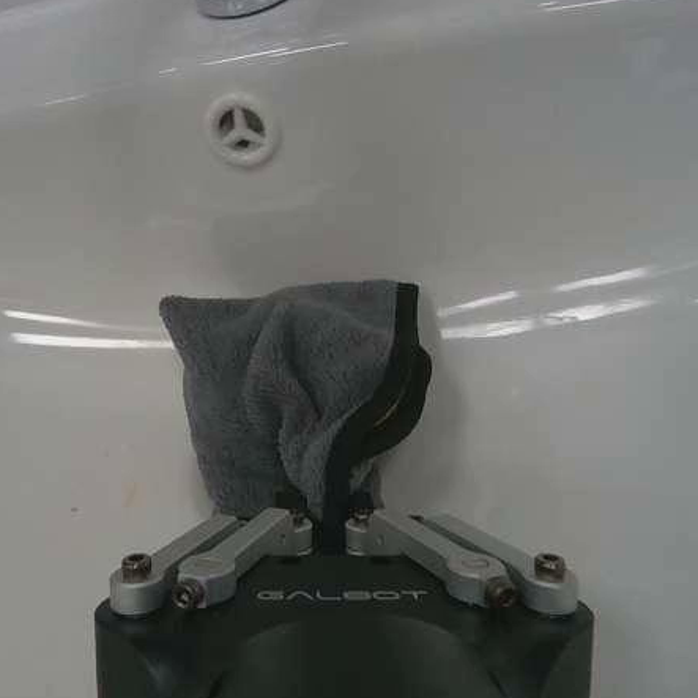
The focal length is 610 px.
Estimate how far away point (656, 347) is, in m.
0.21
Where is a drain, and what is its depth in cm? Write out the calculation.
Position in the image: (243, 134)
Opposite edges: (224, 96), (258, 165)
Span in the image = √((258 - 224)² + (165 - 96)²) = 77 px
Actual span ≈ 2.6 cm
Depth = focal length · actual span / span in the image = 610 · 2.6 / 77 = 20.6 cm
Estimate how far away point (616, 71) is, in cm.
18.3
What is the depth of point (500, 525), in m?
0.22
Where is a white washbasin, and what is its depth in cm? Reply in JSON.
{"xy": [561, 152], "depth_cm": 19.9}
